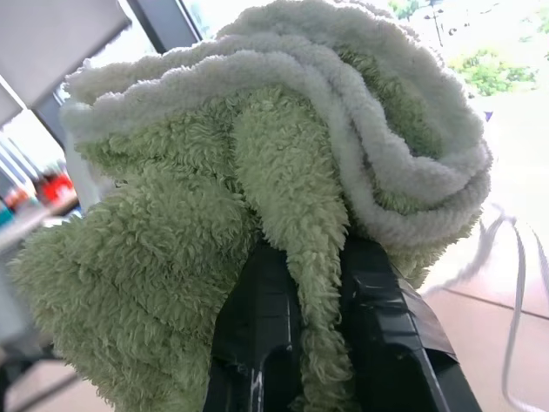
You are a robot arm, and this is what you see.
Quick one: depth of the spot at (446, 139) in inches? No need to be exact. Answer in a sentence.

The distance between the lens and the spot at (446, 139) is 3 inches.

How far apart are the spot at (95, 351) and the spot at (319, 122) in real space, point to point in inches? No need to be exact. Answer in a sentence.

In the real scene, the spot at (95, 351) and the spot at (319, 122) are separated by 3 inches, point to point.

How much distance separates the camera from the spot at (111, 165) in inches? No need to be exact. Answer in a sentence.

The picture puts the spot at (111, 165) at a depth of 3 inches.

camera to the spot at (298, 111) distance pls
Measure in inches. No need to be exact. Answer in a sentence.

From the lens, the spot at (298, 111) is about 3 inches away.

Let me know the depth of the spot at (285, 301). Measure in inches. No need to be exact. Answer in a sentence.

Measured from the camera, the spot at (285, 301) is 2 inches away.

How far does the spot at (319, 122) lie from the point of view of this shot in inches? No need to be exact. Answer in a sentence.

The picture puts the spot at (319, 122) at a depth of 3 inches.

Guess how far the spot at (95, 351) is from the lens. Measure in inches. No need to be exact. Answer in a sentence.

From the lens, the spot at (95, 351) is about 3 inches away.

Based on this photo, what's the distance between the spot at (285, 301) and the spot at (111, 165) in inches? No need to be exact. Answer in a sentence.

A straight line from the spot at (285, 301) to the spot at (111, 165) would be 2 inches long.

